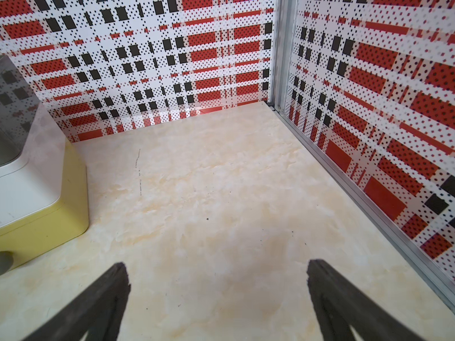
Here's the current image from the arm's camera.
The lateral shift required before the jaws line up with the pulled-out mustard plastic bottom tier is 26 cm left.
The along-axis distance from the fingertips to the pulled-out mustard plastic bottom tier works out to 13 cm.
